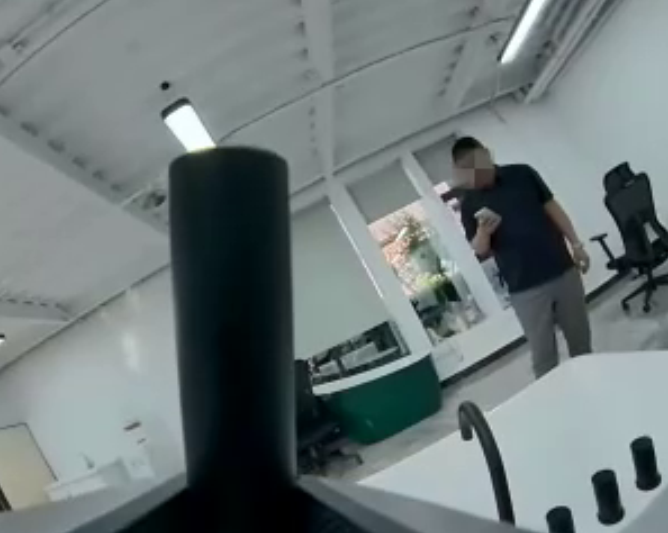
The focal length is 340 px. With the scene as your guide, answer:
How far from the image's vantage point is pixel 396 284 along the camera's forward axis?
12.369 feet

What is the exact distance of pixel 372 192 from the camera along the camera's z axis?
4.098 meters

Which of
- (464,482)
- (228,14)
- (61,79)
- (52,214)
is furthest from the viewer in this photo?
(52,214)

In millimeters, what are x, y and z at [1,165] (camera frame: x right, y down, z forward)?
(-1987, -723, 1443)

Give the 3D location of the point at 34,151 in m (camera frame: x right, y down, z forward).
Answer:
(-1.649, -0.734, 1.434)

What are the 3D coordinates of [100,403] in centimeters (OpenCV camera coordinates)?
(-287.2, 169.2, 331.3)

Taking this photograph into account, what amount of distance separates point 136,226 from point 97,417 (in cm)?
260.4

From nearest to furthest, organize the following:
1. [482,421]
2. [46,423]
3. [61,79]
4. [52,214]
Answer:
[482,421], [61,79], [52,214], [46,423]

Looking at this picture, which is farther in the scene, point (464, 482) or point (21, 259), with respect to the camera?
point (21, 259)

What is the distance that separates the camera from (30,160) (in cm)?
142.4

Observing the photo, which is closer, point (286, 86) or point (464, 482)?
point (464, 482)

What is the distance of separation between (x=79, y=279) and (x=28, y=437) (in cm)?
260.4

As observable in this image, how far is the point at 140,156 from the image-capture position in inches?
88.29

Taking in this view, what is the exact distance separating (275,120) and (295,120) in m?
0.223

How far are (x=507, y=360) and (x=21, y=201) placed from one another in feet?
14.999

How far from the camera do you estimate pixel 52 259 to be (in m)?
2.547

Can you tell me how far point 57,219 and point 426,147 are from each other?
4.087m

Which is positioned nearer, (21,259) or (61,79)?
(61,79)

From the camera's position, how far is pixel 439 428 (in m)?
2.550

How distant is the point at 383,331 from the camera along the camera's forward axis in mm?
3886

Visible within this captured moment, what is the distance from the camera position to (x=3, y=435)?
8.982 ft

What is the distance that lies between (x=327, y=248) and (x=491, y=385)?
2233 millimetres

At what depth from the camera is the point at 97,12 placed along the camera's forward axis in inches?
47.10
